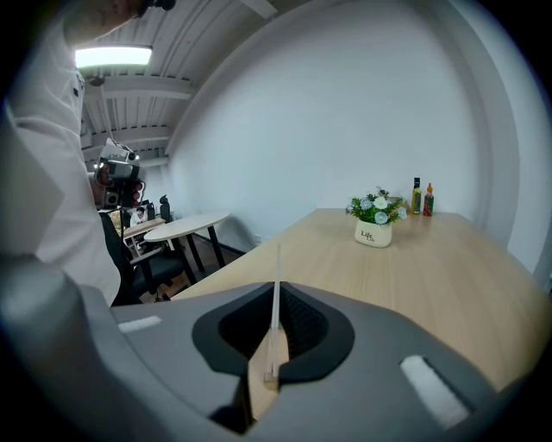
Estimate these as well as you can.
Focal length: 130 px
Judging by eye, the spot at (341, 242) is 1.5 feet from the camera.
From the lens, the spot at (247, 199) is about 4.8 feet away.
Going straight from the spot at (300, 175) to the spot at (256, 116) covers 2.5 feet.
Of the spot at (256, 116) and the spot at (210, 243), the camera is farther from the spot at (210, 243).
The spot at (262, 209) sits 4.5 feet from the camera.
The distance from the spot at (341, 242) to the spot at (210, 243) is 9.1 feet.
Comparing the spot at (300, 175) and the spot at (244, 211), the smaller distance from the camera belongs to the spot at (300, 175).
distance from the spot at (247, 199) to the spot at (262, 209) is roughly 0.8 feet
